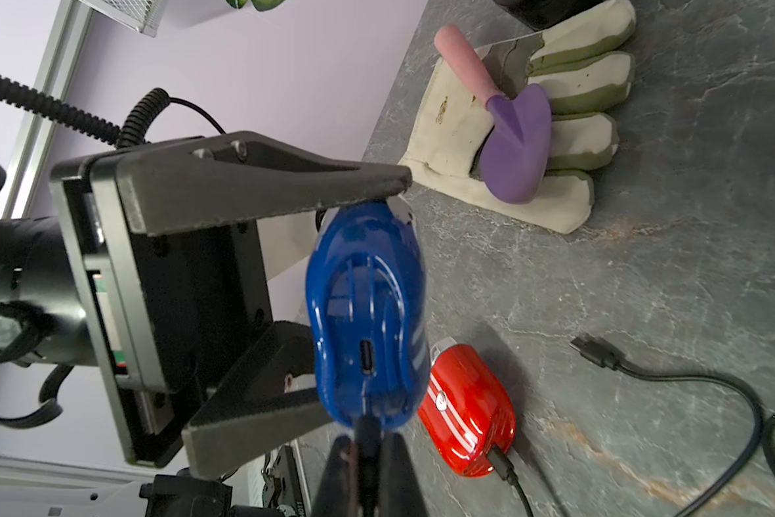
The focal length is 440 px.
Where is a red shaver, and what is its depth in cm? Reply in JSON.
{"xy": [464, 410], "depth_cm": 25.2}
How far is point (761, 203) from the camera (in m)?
0.183
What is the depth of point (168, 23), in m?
0.548
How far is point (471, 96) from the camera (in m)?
0.402
